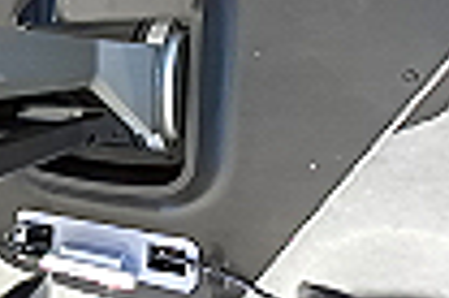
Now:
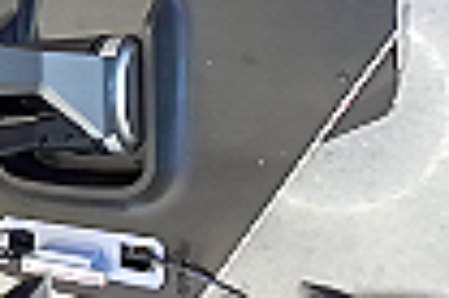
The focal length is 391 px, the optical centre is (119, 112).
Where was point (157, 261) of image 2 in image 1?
[191, 264]
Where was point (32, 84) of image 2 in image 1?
[85, 78]
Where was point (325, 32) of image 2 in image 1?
[394, 27]
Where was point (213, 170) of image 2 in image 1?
[258, 172]
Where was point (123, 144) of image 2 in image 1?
[165, 142]
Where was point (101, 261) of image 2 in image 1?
[128, 261]
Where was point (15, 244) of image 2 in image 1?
[32, 238]
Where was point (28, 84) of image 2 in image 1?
[81, 78]
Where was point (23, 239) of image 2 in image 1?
[42, 234]
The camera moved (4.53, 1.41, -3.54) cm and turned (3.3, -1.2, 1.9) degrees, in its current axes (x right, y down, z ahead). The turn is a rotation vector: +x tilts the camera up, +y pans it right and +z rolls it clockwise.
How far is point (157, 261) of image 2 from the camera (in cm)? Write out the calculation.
In image 1: (191, 264)
Lens distortion: small
Corrected for the turn = (191, 264) rotated by (-3.3, 1.2, -1.9) degrees = (207, 289)
Shift in x = 207 - 157 = 50 px
Pixels from centre = 207 - 119 = 88 px
Depth = (focal length × move right - pixels from centre × move ahead) / shift = (391 × 4.53 - 88 × (-3.54)) / 50 = (1771.23 - (-311.52)) / 50 = 2082.75 / 50 = 41.7 cm
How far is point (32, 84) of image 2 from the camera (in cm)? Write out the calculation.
In image 1: (85, 78)
Lens distortion: small
Corrected for the turn = (85, 78) rotated by (-3.3, 1.2, -1.9) degrees = (93, 102)
Shift in x = 93 - 32 = 61 px
Pixels from centre = 93 - 119 = -26 px
Depth = (focal length × move right - pixels from centre × move ahead) / shift = (391 × 4.53 - (-26) × (-3.54)) / 61 = (1771.23 - 92.04) / 61 = 1679.19 / 61 = 27.5 cm
